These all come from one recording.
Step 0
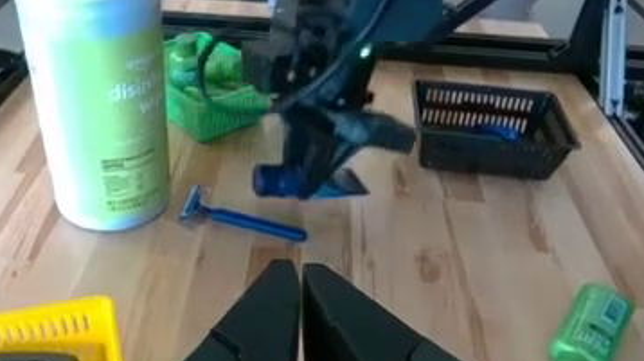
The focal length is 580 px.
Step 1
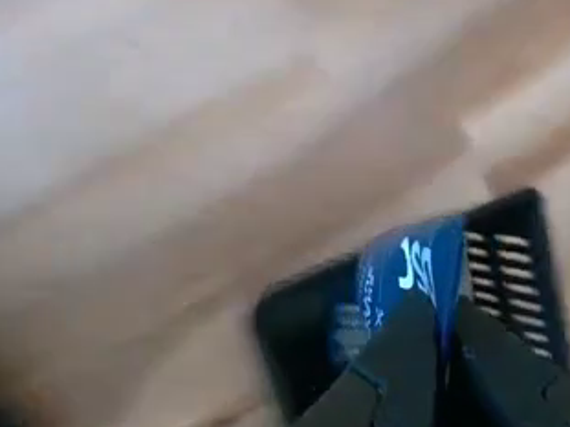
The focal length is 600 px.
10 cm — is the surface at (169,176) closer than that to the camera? No
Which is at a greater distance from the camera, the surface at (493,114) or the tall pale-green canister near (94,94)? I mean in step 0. The surface at (493,114)
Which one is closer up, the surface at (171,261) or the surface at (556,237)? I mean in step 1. The surface at (171,261)
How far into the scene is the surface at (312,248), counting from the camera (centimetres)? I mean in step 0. Approximately 52 cm
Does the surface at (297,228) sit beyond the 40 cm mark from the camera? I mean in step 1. No
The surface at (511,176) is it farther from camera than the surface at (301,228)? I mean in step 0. Yes
